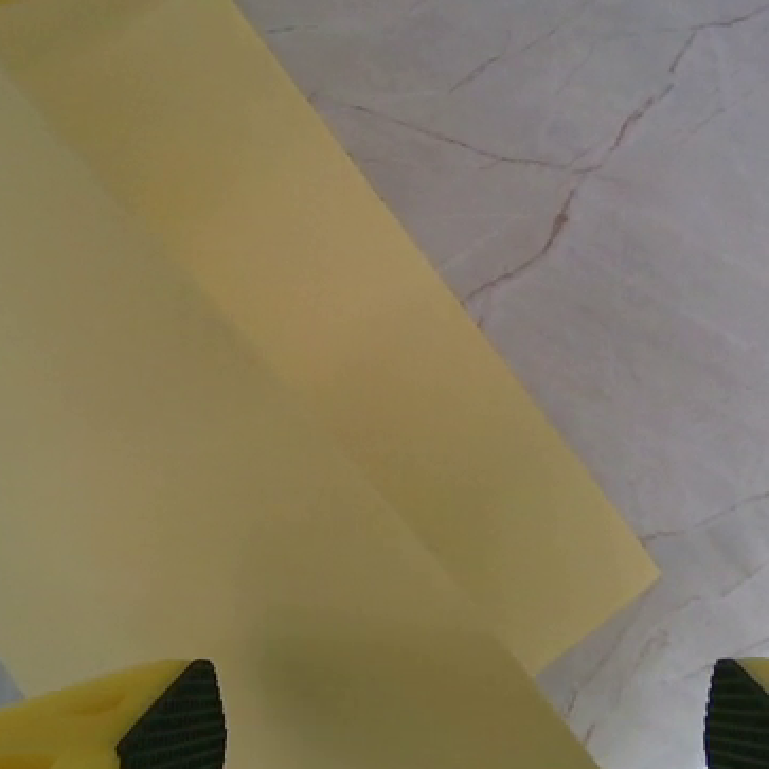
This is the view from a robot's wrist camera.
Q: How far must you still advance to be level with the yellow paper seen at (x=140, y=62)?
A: 0.090 m.
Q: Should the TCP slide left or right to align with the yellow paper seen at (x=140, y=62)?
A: Left.
